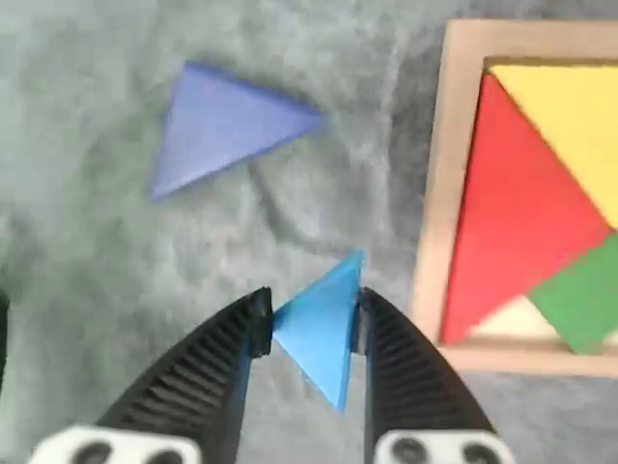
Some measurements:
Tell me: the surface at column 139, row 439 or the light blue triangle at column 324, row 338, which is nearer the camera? the surface at column 139, row 439
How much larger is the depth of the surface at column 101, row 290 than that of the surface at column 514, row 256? 2.5 centimeters
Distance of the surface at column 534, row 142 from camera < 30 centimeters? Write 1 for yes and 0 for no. 1
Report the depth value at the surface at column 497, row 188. 13.9 centimeters
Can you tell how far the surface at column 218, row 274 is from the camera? 16.7 centimeters
